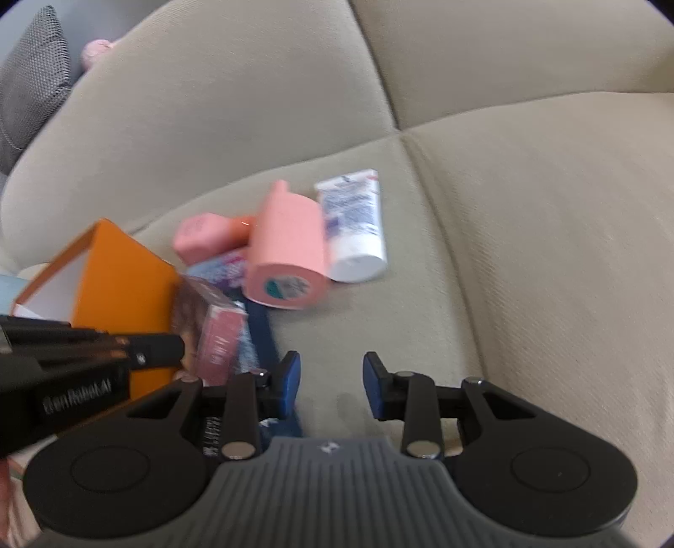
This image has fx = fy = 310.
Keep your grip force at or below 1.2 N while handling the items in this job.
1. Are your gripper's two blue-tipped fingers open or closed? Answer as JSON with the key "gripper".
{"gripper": "open"}
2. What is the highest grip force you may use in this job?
The highest grip force I may use is 1.2 N.
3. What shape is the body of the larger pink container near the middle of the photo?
Its body is roughly cylindrical.
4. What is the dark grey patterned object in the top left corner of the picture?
It is a cushion.
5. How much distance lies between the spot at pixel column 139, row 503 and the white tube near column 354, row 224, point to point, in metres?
About 0.205 metres.
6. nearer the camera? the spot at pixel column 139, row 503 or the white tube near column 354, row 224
The spot at pixel column 139, row 503 is closer to the camera.
